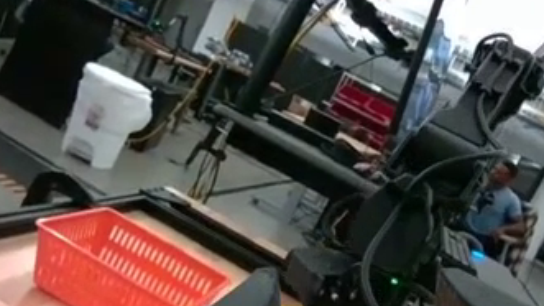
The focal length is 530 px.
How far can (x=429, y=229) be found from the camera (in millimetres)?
402

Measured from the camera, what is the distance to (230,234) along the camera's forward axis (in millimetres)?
788

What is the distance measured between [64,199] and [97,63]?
143.67 inches

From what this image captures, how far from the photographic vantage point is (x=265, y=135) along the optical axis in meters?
1.14

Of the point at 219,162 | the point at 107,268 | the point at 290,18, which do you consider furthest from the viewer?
the point at 219,162

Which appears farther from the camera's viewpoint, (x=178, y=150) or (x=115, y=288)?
(x=178, y=150)

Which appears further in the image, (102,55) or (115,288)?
(102,55)

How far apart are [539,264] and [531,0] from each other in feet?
7.13

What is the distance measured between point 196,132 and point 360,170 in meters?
4.41

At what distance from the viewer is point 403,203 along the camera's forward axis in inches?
16.08

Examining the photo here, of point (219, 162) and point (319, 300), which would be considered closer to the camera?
point (319, 300)

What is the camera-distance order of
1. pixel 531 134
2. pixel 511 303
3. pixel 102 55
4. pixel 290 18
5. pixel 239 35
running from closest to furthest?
1. pixel 511 303
2. pixel 290 18
3. pixel 102 55
4. pixel 531 134
5. pixel 239 35

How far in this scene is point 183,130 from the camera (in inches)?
211.25

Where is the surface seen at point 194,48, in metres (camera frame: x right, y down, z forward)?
(-0.697, -0.948, 5.057)

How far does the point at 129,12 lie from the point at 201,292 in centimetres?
425.6

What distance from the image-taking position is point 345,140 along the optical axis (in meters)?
1.35

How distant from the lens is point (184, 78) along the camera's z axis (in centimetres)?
518.7

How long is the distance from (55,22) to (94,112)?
86.5cm

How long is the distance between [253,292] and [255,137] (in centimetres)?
105.5

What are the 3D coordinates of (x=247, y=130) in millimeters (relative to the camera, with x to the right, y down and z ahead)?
(-50, -45, 1147)

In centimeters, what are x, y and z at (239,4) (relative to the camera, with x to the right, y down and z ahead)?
(-28.3, -132.7, 494.6)

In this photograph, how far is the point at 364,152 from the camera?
4.228 ft

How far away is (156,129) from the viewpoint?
4.50 m
